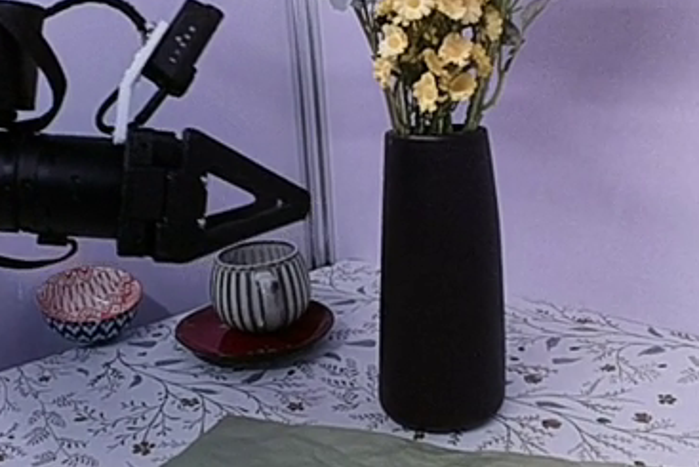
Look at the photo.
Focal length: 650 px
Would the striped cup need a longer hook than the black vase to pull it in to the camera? Yes.
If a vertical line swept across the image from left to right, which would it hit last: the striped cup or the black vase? The black vase.
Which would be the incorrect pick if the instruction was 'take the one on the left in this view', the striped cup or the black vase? The black vase.
